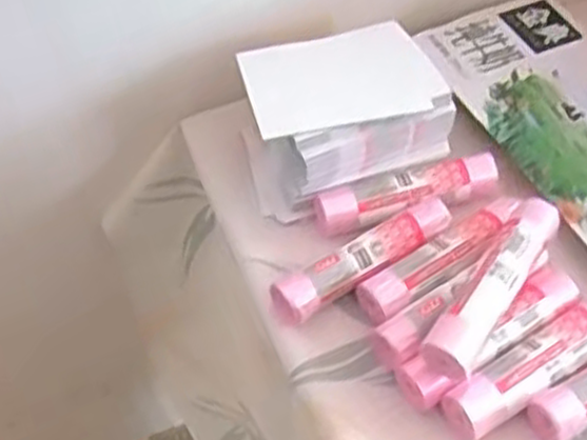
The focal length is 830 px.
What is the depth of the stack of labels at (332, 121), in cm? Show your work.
Endpoints: (260, 137), (452, 98)
Physical span ≈ 12.9 cm
Span in the image = √((452 - 260)² + (137 - 98)²) = 196 px
Distance = focal length · physical span / span in the image = 830 · 12.9 / 196 = 54.6 cm
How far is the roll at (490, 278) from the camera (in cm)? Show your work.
Endpoints: (542, 200), (437, 372)
Physical span ≈ 11.5 cm
Span in the image = √((542 - 437)² + (372 - 200)²) = 202 px
Distance = focal length · physical span / span in the image = 830 · 11.5 / 202 = 47.3 cm
